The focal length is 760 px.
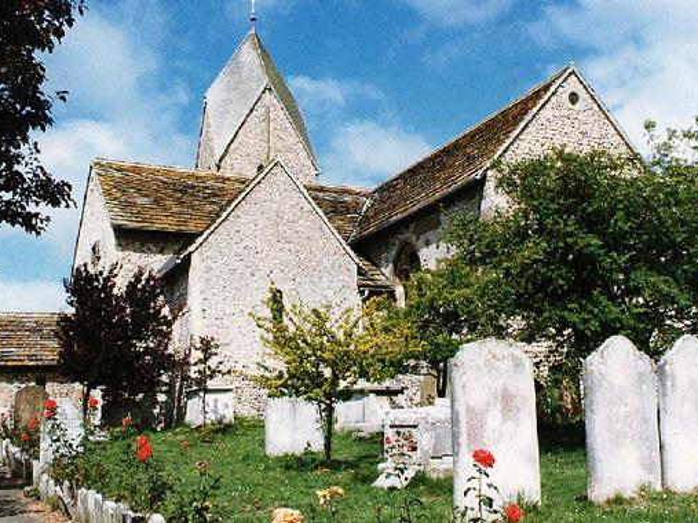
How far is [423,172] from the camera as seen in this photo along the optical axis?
28.5 m

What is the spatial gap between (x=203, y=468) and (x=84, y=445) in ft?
15.0

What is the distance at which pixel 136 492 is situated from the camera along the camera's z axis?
28.8 ft

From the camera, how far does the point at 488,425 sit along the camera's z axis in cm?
836

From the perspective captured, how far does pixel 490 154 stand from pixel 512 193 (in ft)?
21.4

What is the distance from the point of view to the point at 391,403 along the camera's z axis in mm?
22202

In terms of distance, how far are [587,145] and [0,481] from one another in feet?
61.6

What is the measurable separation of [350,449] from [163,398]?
11277mm

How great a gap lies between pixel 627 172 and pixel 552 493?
9.14 meters

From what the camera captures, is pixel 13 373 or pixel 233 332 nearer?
pixel 233 332

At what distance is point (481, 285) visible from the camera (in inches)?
599

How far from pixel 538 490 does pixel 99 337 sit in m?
15.4

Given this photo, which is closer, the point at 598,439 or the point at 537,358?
the point at 598,439

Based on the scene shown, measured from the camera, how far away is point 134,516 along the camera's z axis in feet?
24.4

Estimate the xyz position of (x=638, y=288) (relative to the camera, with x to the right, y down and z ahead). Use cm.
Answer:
(571, 53, 1498)

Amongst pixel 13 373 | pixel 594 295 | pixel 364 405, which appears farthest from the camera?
pixel 13 373

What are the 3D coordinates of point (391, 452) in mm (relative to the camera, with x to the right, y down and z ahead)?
(670, 2994, 11913)

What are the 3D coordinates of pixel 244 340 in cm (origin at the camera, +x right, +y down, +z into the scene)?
(-330, 250, 2397)

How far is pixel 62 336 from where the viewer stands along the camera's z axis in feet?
71.9

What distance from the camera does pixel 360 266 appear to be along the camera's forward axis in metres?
26.4

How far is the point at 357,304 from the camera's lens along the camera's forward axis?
25.4 meters

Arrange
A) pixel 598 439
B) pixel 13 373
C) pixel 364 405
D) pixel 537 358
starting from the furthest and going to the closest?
pixel 13 373 → pixel 537 358 → pixel 364 405 → pixel 598 439

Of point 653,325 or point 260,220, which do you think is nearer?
point 653,325
